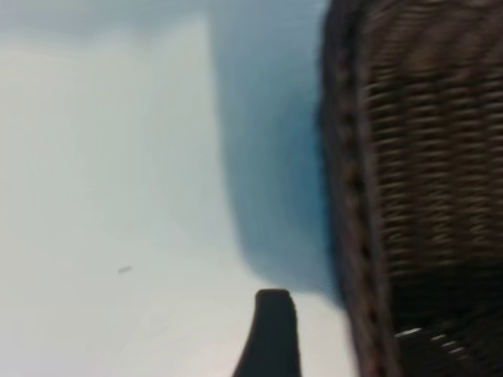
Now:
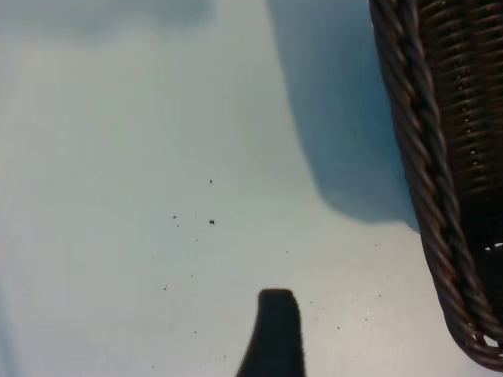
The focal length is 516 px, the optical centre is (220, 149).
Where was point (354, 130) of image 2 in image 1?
[285, 198]
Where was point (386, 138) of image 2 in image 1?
[315, 210]
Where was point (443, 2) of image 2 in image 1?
[381, 86]
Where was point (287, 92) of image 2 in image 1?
[223, 149]
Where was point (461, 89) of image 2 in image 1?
[389, 172]
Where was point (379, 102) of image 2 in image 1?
[312, 173]
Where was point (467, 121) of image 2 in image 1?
[393, 204]
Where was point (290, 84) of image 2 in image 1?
[227, 141]
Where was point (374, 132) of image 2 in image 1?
[304, 202]
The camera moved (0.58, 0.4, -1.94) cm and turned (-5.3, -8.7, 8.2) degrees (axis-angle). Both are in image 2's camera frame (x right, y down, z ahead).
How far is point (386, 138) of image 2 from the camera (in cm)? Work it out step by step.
Same point in image 1: (315, 210)
Lens distortion: small
Corrected for the turn = (315, 210) rotated by (5.3, 8.7, -8.2) degrees = (403, 143)
Shift in x = 403 - 386 = 17 px
Pixels from centre = 403 - 220 = 183 px
Depth = (focal length × move right - pixels from centre × move ahead) / shift = (516 × 0.58 - 183 × (-1.94)) / 17 = (299.28 - (-355.02)) / 17 = 654.3 / 17 = 38.5 cm
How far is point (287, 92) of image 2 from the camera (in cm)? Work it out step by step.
Same point in image 1: (223, 149)
Lens distortion: small
Corrected for the turn = (223, 149) rotated by (5.3, 8.7, -8.2) degrees = (299, 95)
Shift in x = 299 - 287 = 12 px
Pixels from centre = 299 - 220 = 79 px
Depth = (focal length × move right - pixels from centre × move ahead) / shift = (516 × 0.58 - 79 × (-1.94)) / 12 = (299.28 - (-153.26)) / 12 = 452.54 / 12 = 37.7 cm
